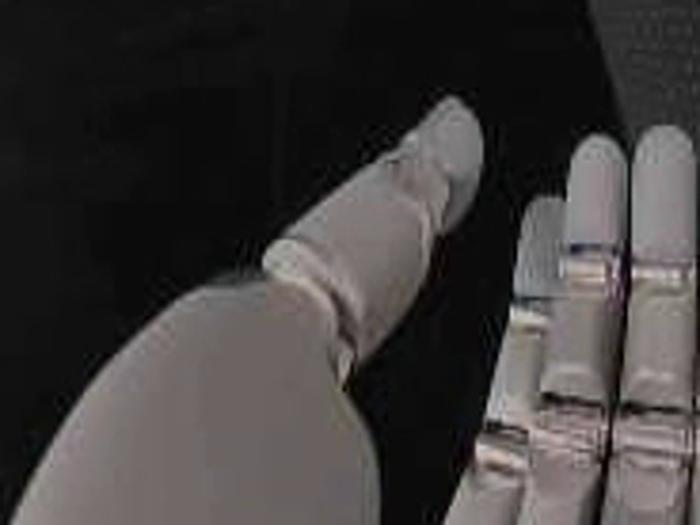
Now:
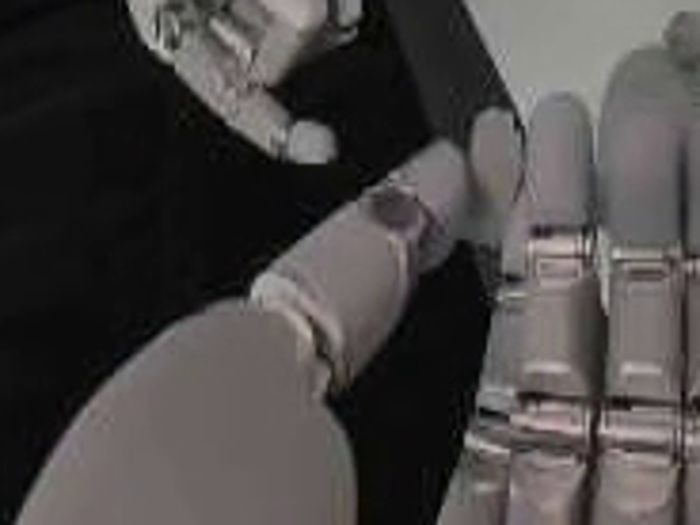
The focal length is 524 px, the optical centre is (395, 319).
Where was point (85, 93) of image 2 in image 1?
out of view
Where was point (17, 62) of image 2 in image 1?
out of view
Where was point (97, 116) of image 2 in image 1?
out of view
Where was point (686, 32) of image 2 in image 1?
out of view
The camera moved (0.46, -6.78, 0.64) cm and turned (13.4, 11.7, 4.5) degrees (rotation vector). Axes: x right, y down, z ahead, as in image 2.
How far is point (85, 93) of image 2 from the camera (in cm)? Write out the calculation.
Same point in image 1: out of view, so can't triangulate
Estimated depth: about 105.3 cm
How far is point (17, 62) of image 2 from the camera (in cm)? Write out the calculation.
Same point in image 1: out of view, so can't triangulate
Estimated depth: about 113.3 cm
